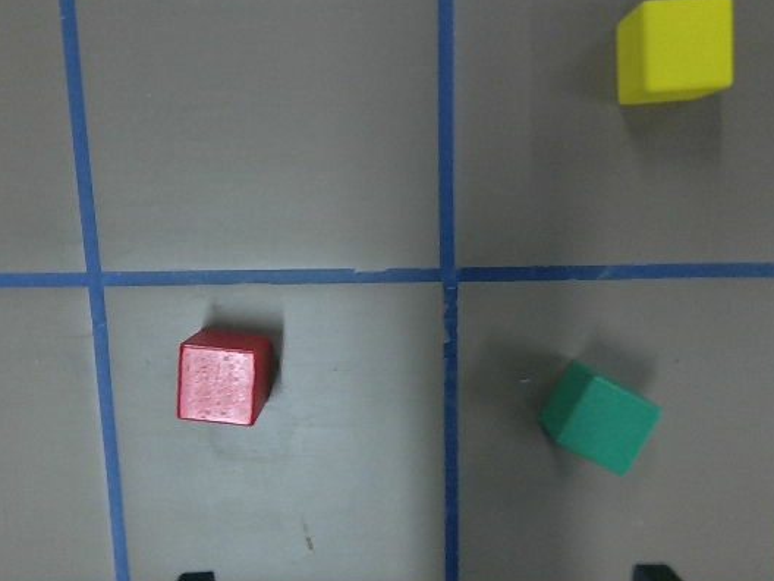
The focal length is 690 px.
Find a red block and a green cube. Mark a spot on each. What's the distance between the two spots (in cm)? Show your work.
Red block: pixel (226, 366), depth ≈ 42.8 cm
Green cube: pixel (594, 417), depth ≈ 42.7 cm
Difference across the image ≈ 23.1 cm
Depth difference = 42.8 − 42.7 = 0.1 cm
Distance = √(difference across the image² + depth difference²) = √(23.1² + 0.1²) = 23.1 cm
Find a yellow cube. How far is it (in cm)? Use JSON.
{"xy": [673, 41], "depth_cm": 38.4}
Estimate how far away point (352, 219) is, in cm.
44.9
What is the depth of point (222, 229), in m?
0.452
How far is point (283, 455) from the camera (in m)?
0.491
